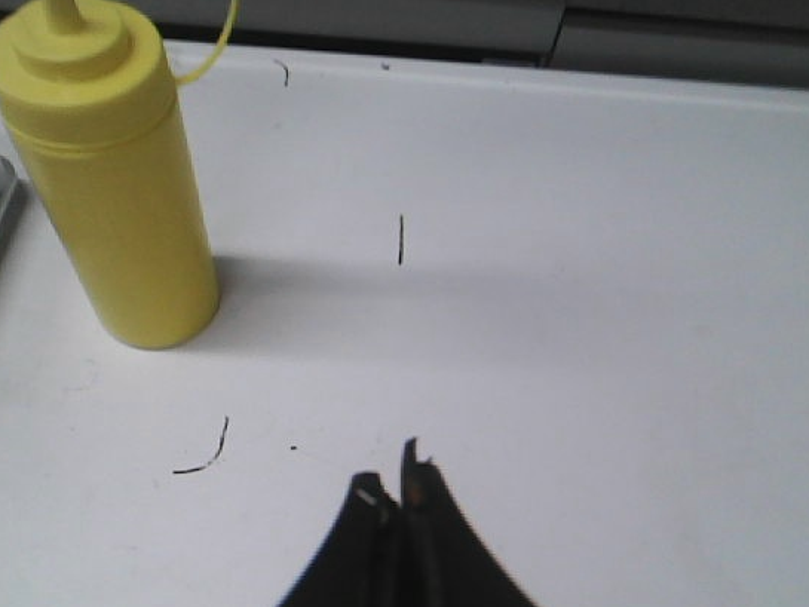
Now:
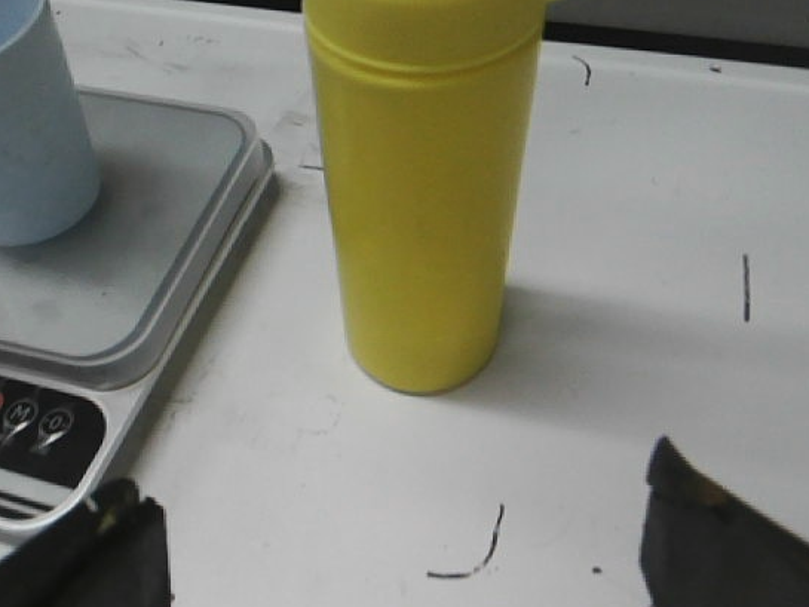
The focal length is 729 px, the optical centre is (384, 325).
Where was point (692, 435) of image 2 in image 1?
[360, 349]
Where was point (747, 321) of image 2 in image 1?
[400, 264]
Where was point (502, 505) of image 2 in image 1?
[227, 417]
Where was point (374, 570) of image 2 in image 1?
[134, 479]
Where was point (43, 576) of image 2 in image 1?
on the gripper
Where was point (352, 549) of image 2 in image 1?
[116, 468]
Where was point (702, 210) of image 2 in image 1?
[372, 182]
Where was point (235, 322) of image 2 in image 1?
[1, 312]
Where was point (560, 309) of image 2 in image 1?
[268, 270]
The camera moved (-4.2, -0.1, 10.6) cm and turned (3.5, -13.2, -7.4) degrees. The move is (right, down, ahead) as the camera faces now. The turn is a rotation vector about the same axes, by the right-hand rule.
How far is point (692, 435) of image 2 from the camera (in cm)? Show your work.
Same point in image 1: (360, 349)
Lens distortion: small
Corrected for the turn = (360, 349) rotated by (-3.5, 13.2, 7.4) degrees = (524, 402)
Parallax in x = 524 − 692 = -168 px
Pixels from centre = 524 − 384 = 140 px
Depth = (focal length × move right − pixels from centre × move ahead) ÷ parallax = (729 × (-4.2) − 140 × 10.6) ÷ (-168) = (-3061.8 − 1484) ÷ (-168) = -4545.8 ÷ (-168) = 27.1 cm
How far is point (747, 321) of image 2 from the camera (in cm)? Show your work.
Same point in image 1: (400, 264)
Lens distortion: small
Corrected for the turn = (400, 264) rotated by (-3.5, 13.2, 7.4) degrees = (576, 321)
Parallax in x = 576 − 747 = -171 px
Pixels from centre = 576 − 384 = 192 px
Depth = (focal length × move right − pixels from centre × move ahead) ÷ parallax = (729 × (-4.2) − 192 × 10.6) ÷ (-171) = (-3061.8 − 2035.2) ÷ (-171) = -5097 ÷ (-171) = 29.8 cm
